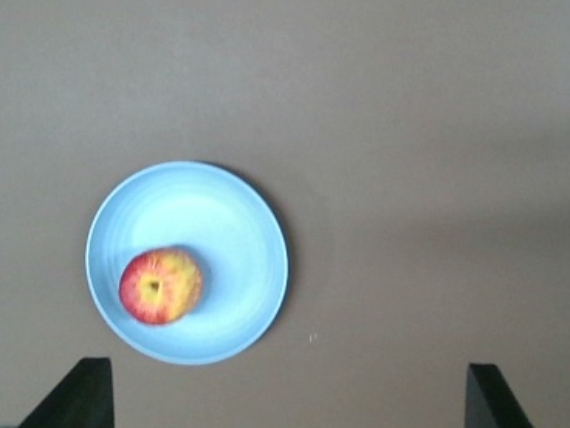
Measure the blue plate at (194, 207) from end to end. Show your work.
Real span ≈ 19.9 cm
Edges: (85, 262), (287, 262)
Apparent span = 287 - 85 = 202 px
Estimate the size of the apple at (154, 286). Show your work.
Real span ≈ 7.4 cm
Edges: (120, 286), (202, 286)
Apparent span = 202 - 120 = 82 px
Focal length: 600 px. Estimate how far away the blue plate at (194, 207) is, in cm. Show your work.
Depth = focal length · real span / apparent span = 600 · 19.9 / 202 = 59.1 cm
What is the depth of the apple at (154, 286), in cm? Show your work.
Depth = focal length · real span / apparent span = 600 · 7.4 / 82 = 54.1 cm
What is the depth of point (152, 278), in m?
0.542
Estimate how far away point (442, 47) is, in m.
0.569
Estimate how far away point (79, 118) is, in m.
0.596
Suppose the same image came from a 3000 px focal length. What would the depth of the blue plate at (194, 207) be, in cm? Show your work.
Depth = focal length · real span / apparent span = 3000 · 19.9 / 202 = 295.5 cm
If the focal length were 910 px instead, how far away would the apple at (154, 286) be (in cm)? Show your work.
Depth = focal length · real span / apparent span = 910 · 7.4 / 82 = 82.1 cm
